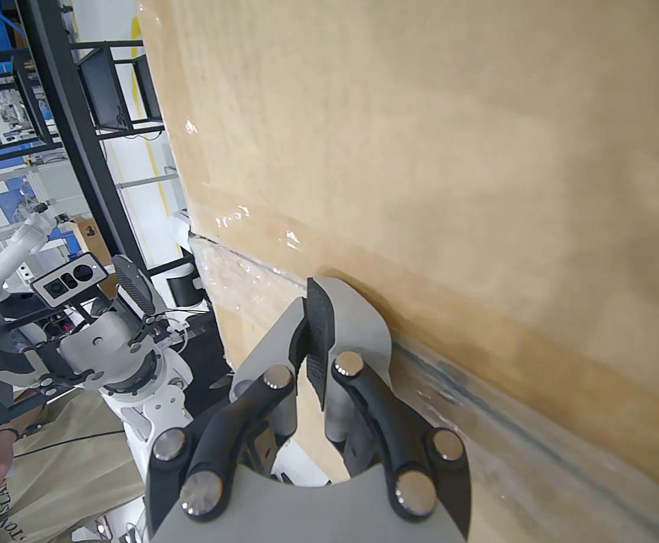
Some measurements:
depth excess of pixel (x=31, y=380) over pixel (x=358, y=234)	9.7cm.
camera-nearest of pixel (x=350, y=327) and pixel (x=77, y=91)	Pixel (x=350, y=327).
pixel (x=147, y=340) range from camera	28.3cm.
